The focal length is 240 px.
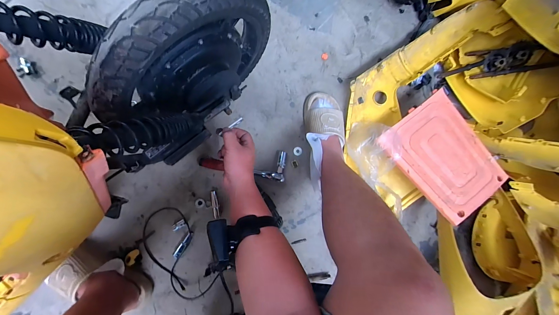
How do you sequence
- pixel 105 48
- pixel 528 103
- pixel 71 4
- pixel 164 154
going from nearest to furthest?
pixel 105 48 → pixel 164 154 → pixel 71 4 → pixel 528 103

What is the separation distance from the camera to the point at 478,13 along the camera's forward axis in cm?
73.6

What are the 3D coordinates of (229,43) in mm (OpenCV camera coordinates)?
(-96, -219, 451)

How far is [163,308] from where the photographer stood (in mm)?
662

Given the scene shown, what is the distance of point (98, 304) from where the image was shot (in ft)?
1.541

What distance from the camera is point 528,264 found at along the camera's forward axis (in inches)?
27.14

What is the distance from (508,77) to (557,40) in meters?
0.141

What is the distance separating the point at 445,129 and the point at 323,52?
43.2cm

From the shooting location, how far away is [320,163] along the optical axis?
0.603 m

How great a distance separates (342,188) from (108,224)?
62.5 centimetres

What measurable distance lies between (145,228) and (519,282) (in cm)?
116.9

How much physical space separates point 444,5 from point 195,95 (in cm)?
80.8

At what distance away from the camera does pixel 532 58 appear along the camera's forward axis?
0.765 metres

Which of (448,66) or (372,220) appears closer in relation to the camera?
(372,220)

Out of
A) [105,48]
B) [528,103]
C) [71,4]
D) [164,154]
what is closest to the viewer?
[105,48]

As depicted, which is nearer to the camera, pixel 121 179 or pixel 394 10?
pixel 121 179

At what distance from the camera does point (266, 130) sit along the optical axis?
2.344 feet

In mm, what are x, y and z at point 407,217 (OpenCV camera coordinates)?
(429, 202, 788)

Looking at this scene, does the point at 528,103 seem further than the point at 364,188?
Yes

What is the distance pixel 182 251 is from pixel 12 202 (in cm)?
52.6

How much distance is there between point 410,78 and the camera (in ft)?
2.404

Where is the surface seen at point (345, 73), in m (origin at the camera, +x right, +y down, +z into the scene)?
(0.212, -0.268, 0.753)

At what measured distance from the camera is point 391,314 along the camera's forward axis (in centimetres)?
24.7
